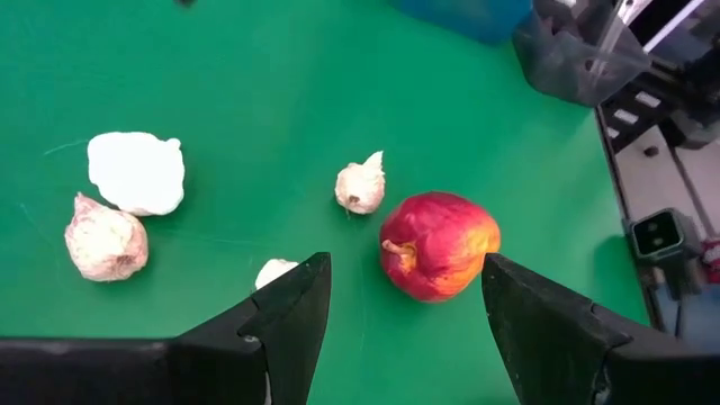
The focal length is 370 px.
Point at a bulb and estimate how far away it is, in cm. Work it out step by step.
Pixel: (361, 178)
Edge pixels: (336, 182), (384, 182)
Size in the image = 384 - 336 = 48 px
Real size: about 3.7 cm
Depth = focal length * real size / size in the image = 370 * 3.7 / 48 = 28.5 cm
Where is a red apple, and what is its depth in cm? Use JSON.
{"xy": [439, 231], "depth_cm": 22.9}
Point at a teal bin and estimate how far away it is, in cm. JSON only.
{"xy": [486, 20], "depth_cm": 51.9}
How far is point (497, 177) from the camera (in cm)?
39.0
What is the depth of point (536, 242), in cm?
35.6
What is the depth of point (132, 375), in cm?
3.6
